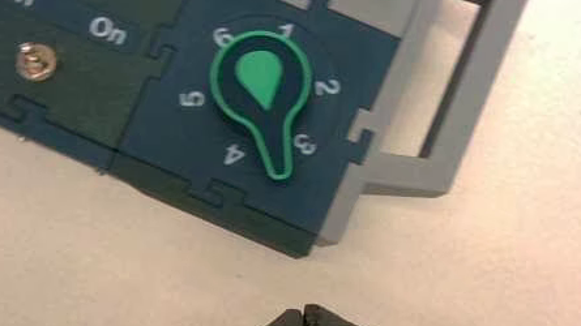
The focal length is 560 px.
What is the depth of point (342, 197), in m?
0.246
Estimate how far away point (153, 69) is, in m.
0.249
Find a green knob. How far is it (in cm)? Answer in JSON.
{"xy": [263, 94], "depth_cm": 22.9}
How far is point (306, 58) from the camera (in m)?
0.248
